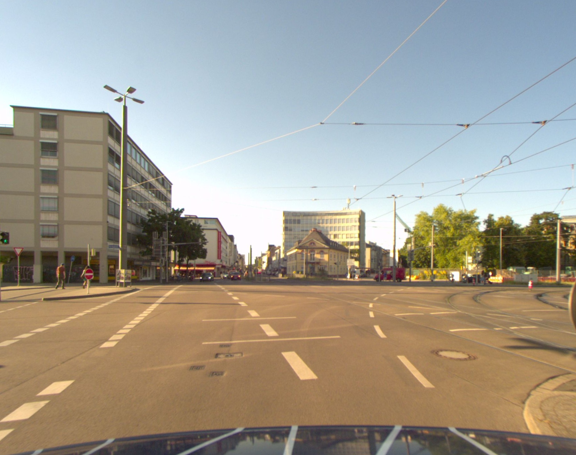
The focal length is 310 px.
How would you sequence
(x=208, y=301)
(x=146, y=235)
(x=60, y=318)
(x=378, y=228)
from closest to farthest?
(x=60, y=318), (x=208, y=301), (x=378, y=228), (x=146, y=235)

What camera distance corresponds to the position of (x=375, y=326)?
339 inches

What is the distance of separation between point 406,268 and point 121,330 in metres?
50.8

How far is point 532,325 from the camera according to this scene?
29.6 feet

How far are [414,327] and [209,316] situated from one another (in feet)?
22.4

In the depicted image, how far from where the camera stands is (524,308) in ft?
42.6

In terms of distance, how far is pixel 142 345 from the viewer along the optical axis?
659 centimetres

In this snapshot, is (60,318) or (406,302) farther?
(406,302)

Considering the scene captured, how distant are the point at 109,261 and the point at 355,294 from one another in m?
32.9

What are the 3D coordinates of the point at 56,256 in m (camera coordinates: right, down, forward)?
(-27.85, 3.66, 37.54)

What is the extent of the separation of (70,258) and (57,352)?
37629mm

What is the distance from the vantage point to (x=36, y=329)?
8.50m

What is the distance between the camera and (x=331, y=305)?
44.1ft

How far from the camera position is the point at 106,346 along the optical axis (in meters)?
6.55

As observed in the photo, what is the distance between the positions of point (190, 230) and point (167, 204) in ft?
55.2

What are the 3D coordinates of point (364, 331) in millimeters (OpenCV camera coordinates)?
(2133, 2860, 8058)

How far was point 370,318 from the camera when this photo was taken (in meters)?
10.2

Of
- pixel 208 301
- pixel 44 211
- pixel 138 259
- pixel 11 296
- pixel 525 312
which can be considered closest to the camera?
pixel 525 312

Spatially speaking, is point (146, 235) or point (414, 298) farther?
point (146, 235)

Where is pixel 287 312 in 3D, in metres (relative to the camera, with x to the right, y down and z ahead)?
(0.00, 3.26, 11.37)

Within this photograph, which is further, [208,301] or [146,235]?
[146,235]

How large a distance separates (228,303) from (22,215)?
34.2 m

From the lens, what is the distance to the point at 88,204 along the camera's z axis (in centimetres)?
3622
